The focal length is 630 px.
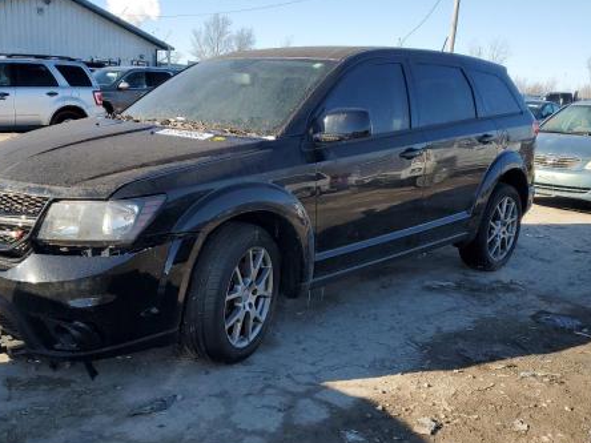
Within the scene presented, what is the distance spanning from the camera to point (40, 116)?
13.2m

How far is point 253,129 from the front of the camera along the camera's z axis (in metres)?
3.98

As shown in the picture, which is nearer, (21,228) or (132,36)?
(21,228)

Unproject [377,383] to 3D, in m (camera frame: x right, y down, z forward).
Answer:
(0.47, 0.93, 3.61)

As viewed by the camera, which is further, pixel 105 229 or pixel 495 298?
pixel 495 298

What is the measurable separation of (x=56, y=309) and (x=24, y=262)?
0.96 ft

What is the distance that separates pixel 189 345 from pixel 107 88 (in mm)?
14486

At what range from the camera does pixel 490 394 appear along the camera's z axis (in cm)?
359

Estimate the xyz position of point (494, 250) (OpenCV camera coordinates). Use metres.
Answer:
(1.90, 0.28, 6.02)

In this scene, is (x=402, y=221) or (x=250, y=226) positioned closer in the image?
(x=250, y=226)

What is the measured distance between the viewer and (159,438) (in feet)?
9.61

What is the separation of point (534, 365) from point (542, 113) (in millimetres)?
18103

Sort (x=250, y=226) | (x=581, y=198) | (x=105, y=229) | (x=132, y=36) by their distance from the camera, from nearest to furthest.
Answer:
(x=105, y=229), (x=250, y=226), (x=581, y=198), (x=132, y=36)

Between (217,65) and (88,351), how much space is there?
8.61 feet

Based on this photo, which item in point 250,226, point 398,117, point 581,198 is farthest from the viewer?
point 581,198

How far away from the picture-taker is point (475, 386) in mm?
3674

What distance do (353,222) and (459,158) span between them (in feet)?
4.78

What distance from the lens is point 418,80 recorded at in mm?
4954

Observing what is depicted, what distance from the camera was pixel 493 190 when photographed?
581 cm

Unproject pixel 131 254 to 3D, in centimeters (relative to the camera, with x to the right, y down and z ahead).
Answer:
(-80, 16, 302)

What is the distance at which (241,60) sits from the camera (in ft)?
15.6

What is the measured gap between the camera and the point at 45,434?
290 centimetres

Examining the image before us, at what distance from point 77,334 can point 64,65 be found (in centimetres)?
1195
